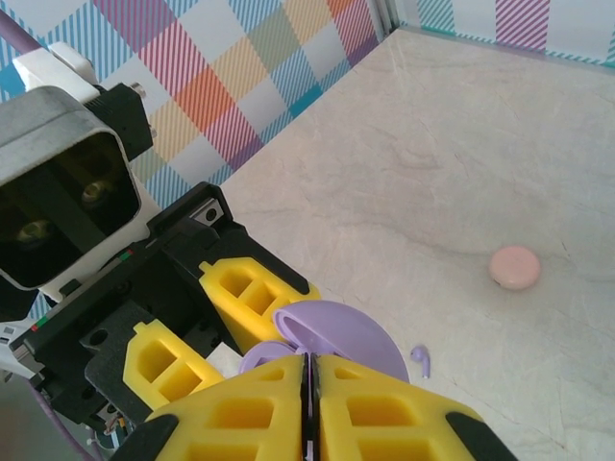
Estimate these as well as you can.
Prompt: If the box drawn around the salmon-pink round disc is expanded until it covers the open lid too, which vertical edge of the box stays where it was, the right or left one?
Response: Right

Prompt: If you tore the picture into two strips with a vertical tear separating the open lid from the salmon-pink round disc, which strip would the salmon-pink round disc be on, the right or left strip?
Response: Right

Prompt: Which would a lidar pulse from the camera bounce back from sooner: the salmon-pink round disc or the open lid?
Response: The open lid

